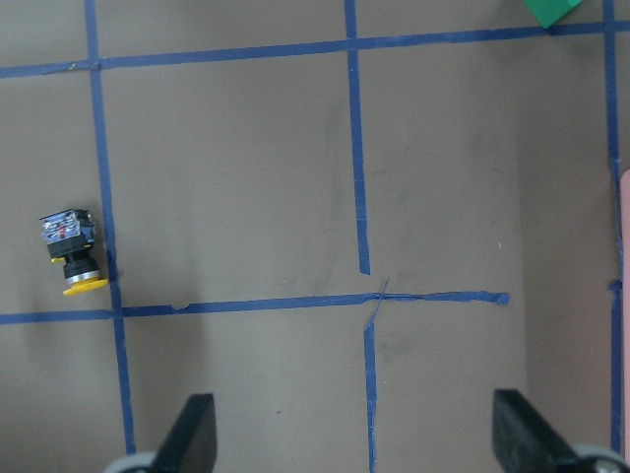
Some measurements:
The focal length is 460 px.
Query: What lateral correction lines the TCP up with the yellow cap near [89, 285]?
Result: Probably 22.0 centimetres left.
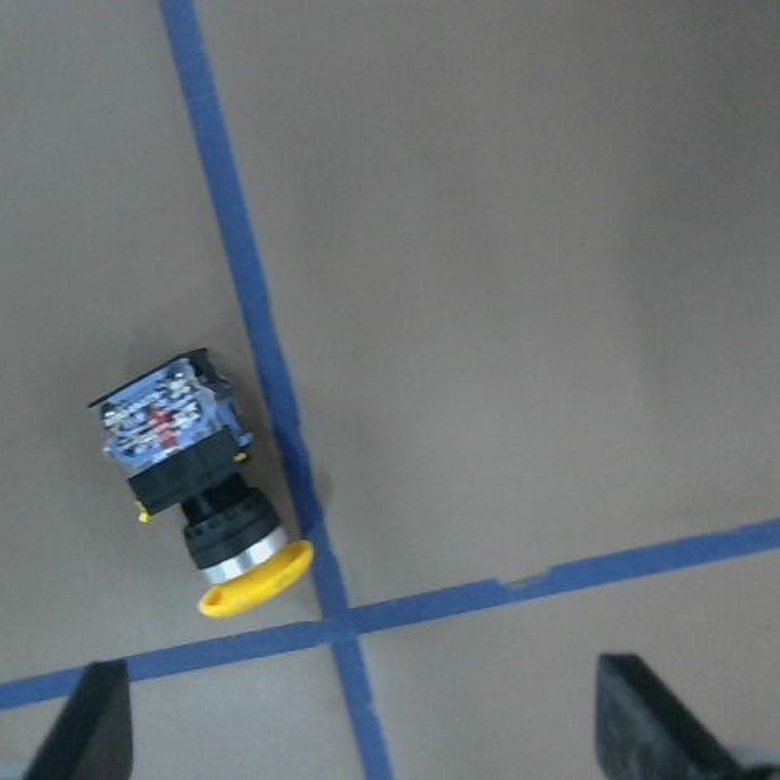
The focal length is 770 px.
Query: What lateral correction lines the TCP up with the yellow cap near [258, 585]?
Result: Probably 2.5 centimetres left.
